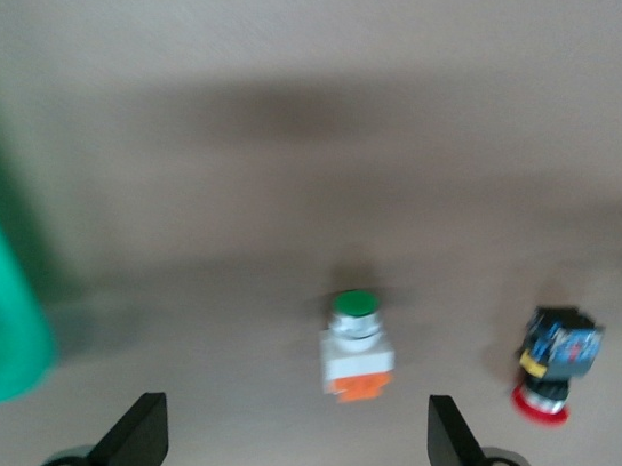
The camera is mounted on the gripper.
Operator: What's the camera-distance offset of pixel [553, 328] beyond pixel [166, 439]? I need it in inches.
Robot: 5.0 in
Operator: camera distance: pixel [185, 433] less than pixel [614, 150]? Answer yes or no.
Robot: no
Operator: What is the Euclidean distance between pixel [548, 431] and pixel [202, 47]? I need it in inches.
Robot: 15.1 in
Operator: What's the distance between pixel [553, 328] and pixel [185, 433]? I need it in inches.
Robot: 10.0 in
